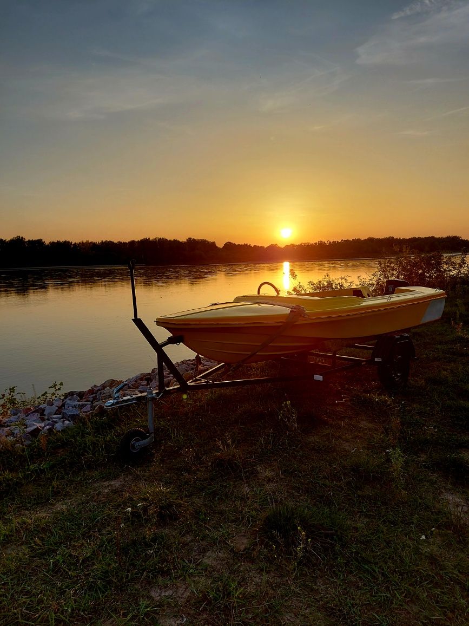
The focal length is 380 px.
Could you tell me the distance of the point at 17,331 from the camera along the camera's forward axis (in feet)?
48.1

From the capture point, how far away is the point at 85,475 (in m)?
3.50

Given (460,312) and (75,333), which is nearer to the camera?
(460,312)

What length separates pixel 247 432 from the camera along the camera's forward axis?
4.13m

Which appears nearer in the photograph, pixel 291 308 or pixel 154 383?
pixel 291 308

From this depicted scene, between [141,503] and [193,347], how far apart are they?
1.75 meters

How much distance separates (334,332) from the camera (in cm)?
454

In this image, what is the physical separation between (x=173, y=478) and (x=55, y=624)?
4.54ft

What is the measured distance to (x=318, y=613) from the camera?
2031 mm

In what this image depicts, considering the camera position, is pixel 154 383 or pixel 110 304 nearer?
pixel 154 383

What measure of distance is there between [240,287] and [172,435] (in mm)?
22690

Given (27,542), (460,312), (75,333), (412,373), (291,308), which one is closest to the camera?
(27,542)

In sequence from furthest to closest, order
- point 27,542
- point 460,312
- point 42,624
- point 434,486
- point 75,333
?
point 75,333 → point 460,312 → point 434,486 → point 27,542 → point 42,624

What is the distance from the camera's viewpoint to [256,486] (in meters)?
3.17

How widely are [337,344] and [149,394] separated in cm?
317

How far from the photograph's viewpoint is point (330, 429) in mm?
4172

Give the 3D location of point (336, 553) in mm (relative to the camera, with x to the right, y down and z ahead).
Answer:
(653, 1541, 2447)

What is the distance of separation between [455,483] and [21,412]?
6514 mm

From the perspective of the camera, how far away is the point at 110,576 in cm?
232

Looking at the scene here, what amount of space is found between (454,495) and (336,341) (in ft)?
9.08

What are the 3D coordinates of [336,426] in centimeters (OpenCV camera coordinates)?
(114, 127, 424)

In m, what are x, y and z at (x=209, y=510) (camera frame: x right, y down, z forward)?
(-0.19, 1.50, 2.91)

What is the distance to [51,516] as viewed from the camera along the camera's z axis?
2.92 m
